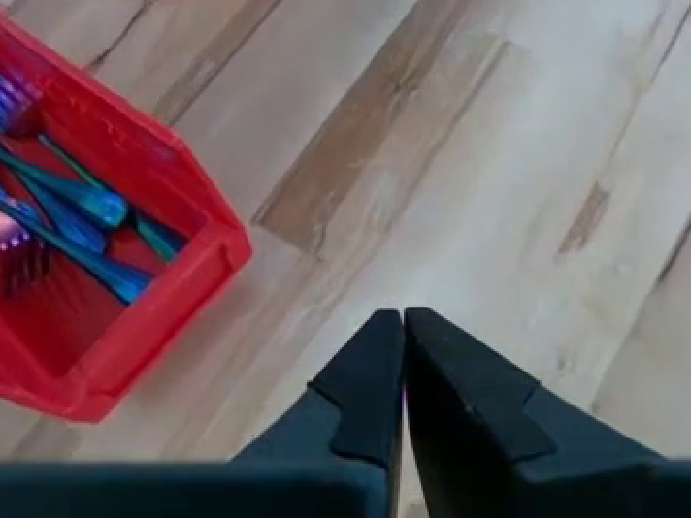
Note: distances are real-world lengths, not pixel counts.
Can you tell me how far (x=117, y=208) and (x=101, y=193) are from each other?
0.044 ft

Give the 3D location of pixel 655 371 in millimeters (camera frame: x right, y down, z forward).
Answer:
(134, 49, 272)

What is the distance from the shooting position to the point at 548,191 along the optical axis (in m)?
0.31

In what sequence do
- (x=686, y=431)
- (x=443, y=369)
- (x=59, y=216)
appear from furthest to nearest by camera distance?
(x=59, y=216), (x=686, y=431), (x=443, y=369)

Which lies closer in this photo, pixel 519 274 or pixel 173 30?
pixel 519 274

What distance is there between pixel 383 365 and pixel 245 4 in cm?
33.5

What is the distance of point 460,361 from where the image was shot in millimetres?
81

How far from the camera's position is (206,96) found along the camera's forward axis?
0.34 m

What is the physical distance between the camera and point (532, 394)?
7.2 cm

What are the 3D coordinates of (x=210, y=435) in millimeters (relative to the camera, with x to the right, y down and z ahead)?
(-60, 78, 282)

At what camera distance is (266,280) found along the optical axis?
304 mm

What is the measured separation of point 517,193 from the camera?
0.31m

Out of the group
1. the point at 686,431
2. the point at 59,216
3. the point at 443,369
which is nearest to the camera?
the point at 443,369

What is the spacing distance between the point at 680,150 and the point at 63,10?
0.36m

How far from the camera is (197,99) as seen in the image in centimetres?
34.4

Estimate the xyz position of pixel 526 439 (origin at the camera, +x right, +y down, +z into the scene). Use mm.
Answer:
(18, 18, 62)

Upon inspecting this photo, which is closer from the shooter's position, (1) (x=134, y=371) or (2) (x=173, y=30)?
(1) (x=134, y=371)

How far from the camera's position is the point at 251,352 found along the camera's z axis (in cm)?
29.2

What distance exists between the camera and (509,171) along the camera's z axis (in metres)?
0.31

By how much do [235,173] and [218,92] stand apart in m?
0.05

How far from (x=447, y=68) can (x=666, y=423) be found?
20.3 centimetres

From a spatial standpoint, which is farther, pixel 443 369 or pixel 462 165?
pixel 462 165

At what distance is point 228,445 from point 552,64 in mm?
251
